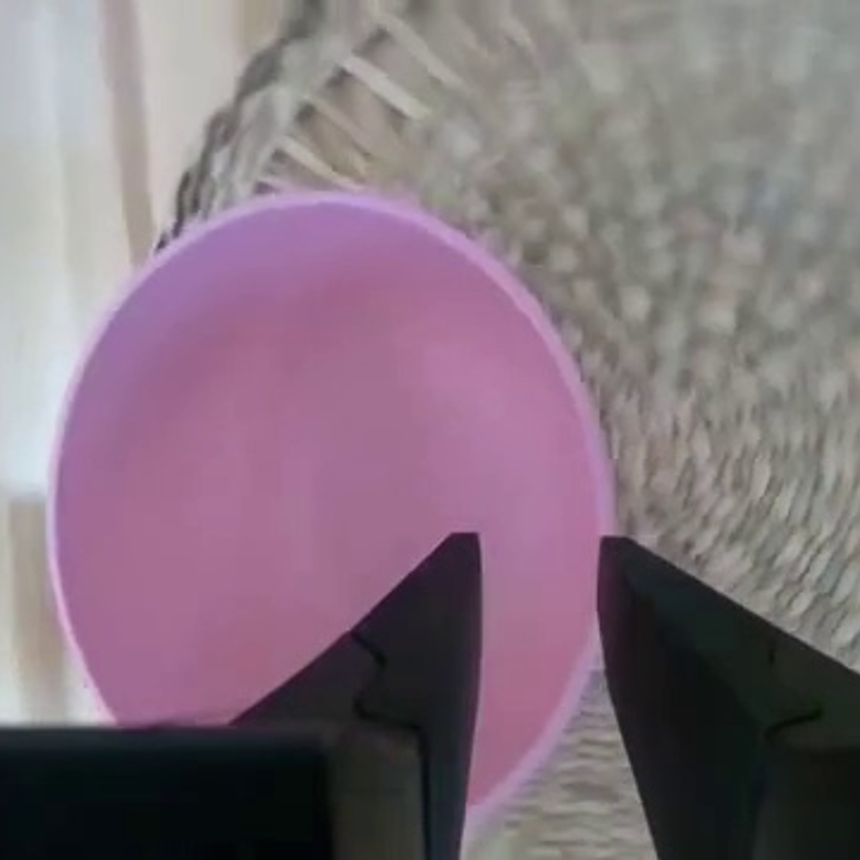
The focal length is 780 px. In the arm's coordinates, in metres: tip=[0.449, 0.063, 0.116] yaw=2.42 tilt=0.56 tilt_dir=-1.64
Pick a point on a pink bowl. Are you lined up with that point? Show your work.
Pink bowl: at (297, 452)
Spot straight below the gripper: (649, 533)
Error right in the image ~ -0.102 m
Error up in the image ~ 0.024 m
Image right, in the arm's axes = (cos(yaw), sin(yaw)) = (cos(2.42), sin(2.42)) = (-0.751, 0.661)
Image up, in the arm's axes = (-sin(yaw), cos(yaw)) = (-0.661, -0.751)
Move = error right * image right + error up * image up = -0.102 * (-0.751, 0.661) + 0.024 * (-0.661, -0.751) = (0.061, -0.085) m
New position = tip + move = (0.449, 0.063) + (0.061, -0.085) = (0.510, -0.022) m
Distance to move = sqrt(0.061**2 + (-0.085)**2) = 0.105 m
Lined up (within 0.02 m)? 0.105 >= 0.02, so no
